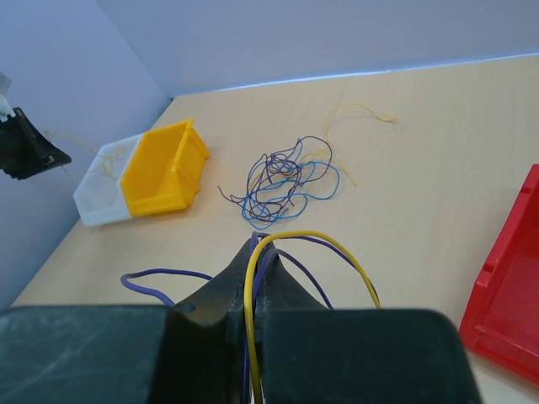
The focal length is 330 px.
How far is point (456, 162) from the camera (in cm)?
43.5
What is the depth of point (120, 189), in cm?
58.4
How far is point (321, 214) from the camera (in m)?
0.472
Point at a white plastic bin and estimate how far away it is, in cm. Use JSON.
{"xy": [99, 201], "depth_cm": 65.5}
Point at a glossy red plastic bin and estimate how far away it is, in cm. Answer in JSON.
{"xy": [502, 342], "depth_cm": 26.1}
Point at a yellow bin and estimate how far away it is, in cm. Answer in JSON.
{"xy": [162, 176], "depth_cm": 68.3}
